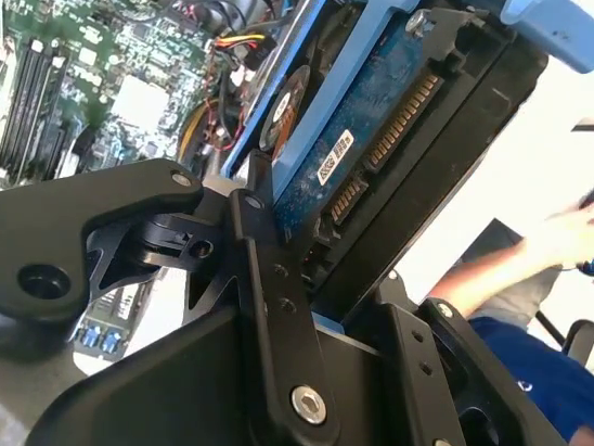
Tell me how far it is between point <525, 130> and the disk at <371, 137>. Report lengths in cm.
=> roughly 49.4 cm
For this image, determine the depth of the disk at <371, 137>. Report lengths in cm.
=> The camera is 9.9 cm from the disk at <371, 137>.
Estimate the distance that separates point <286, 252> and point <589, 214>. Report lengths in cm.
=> Around 77.3 cm.
